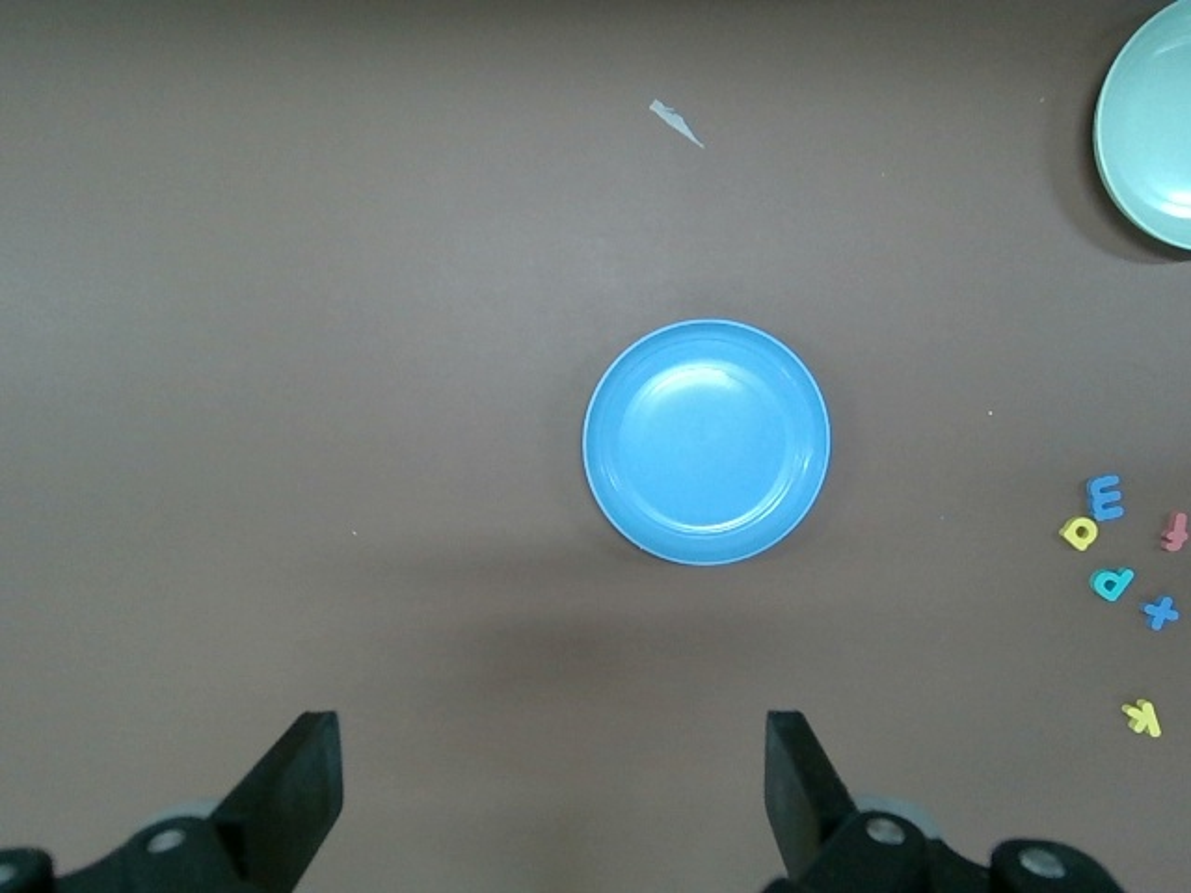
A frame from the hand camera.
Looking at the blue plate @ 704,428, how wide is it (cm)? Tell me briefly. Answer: The width across the blue plate @ 704,428 works out to 19.6 cm.
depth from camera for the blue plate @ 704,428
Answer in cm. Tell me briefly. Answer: The blue plate @ 704,428 appears at a camera distance of 59.0 cm.
